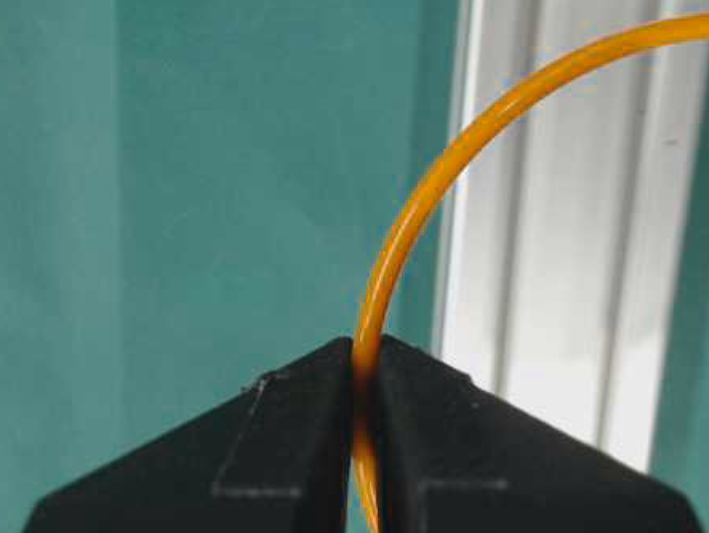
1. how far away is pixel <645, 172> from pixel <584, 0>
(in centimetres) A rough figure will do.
Roughly 5 centimetres.
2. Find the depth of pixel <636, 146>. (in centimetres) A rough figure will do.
Roughly 27 centimetres.
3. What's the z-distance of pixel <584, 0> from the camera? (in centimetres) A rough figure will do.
The depth is 26 centimetres.
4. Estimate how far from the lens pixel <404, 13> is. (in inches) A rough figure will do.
I'd say 12 inches.
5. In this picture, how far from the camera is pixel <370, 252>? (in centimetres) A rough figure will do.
30 centimetres, roughly.
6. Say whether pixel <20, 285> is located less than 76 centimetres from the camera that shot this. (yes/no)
yes
